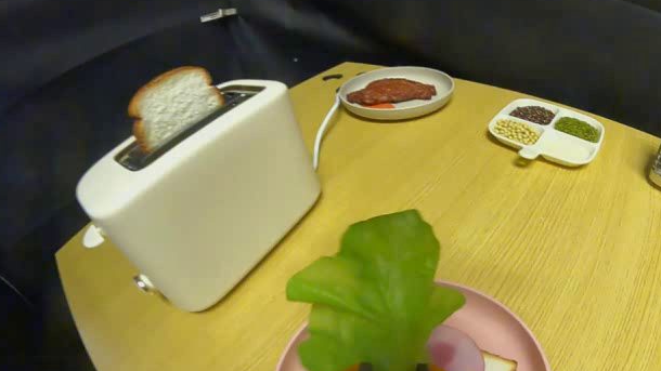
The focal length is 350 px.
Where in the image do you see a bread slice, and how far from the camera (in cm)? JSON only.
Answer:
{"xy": [172, 105], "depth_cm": 29.6}

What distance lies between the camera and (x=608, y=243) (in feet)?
0.88

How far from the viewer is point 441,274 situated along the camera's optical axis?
29.3cm

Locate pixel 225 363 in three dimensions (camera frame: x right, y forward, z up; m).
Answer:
(-0.100, 0.267, -0.173)

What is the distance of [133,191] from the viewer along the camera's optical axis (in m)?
0.23

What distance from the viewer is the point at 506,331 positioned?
21.8cm

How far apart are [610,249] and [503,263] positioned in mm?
120

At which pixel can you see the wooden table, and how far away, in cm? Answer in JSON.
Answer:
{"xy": [649, 304], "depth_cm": 20.2}

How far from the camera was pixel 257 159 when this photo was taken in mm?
312

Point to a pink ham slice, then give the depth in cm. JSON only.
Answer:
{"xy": [457, 354], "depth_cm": 19.9}

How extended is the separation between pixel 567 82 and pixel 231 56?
89.2 centimetres

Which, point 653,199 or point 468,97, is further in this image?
point 468,97

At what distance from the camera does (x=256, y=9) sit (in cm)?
90.6

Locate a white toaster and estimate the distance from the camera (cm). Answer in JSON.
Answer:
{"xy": [205, 196], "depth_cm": 28.1}

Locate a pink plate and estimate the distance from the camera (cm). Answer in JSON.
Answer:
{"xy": [521, 345], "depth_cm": 20.4}

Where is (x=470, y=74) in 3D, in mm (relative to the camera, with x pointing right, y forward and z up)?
(270, 652, 270)

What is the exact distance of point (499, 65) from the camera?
59.2 centimetres

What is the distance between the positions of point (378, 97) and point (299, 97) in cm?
18.5

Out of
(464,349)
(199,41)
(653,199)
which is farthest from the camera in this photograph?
(199,41)

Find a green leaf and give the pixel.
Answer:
[375,295]

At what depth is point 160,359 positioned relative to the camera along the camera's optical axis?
28.3 cm

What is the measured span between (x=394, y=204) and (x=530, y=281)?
17.0 centimetres

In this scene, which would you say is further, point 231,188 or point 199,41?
point 199,41
